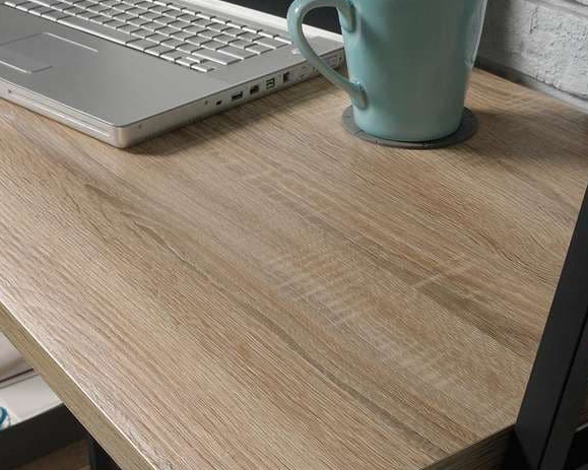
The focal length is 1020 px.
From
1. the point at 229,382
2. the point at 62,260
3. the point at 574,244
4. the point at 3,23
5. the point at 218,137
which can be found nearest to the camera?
the point at 574,244

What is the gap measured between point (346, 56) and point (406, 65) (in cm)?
5

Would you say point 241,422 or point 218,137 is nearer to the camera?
point 241,422

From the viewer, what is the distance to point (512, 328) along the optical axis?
0.50 m

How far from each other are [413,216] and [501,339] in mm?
130

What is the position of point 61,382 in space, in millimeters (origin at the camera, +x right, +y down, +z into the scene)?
(-109, 69, 477)

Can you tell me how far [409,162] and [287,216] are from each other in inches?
4.4

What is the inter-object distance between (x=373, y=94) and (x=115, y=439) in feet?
1.09

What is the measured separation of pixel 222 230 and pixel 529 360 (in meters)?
0.20

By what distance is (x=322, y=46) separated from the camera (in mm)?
796

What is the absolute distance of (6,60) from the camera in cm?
78

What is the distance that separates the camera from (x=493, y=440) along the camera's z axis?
44cm

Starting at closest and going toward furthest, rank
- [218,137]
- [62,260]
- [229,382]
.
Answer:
1. [229,382]
2. [62,260]
3. [218,137]

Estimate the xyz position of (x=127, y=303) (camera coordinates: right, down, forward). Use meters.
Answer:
(-0.09, 0.03, 0.52)

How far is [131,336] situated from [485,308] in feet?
0.59

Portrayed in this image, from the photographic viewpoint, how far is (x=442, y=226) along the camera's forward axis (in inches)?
23.5

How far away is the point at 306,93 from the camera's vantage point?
775mm

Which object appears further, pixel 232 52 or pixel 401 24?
pixel 232 52

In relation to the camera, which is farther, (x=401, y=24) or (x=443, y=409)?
(x=401, y=24)

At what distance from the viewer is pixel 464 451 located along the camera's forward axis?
43cm

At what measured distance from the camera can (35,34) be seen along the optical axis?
84cm

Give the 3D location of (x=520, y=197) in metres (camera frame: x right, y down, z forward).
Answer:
(0.14, -0.02, 0.63)

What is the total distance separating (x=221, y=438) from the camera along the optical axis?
0.43 metres
